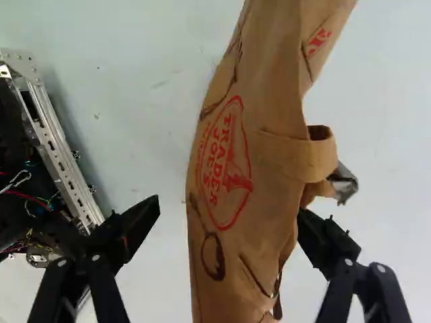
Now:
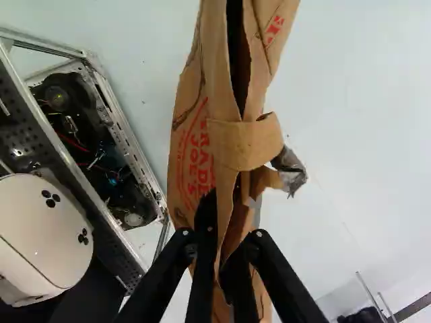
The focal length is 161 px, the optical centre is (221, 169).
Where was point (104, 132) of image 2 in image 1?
[28, 152]
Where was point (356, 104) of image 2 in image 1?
[393, 163]
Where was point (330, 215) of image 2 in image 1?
hidden
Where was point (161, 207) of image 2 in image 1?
hidden
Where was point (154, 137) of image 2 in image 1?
[107, 160]
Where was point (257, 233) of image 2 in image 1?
moved
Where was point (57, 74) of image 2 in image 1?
out of view
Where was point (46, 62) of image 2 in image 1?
out of view
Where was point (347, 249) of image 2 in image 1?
out of view
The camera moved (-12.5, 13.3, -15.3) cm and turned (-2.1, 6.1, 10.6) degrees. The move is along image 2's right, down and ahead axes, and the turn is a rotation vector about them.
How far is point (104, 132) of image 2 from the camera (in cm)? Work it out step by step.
Same point in image 1: (28, 152)
Lens distortion: too large to triangulate
Depth: about 43.9 cm
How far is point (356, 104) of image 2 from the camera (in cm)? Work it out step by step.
Same point in image 1: (393, 163)
Lens distortion: too large to triangulate
Depth: about 57.1 cm
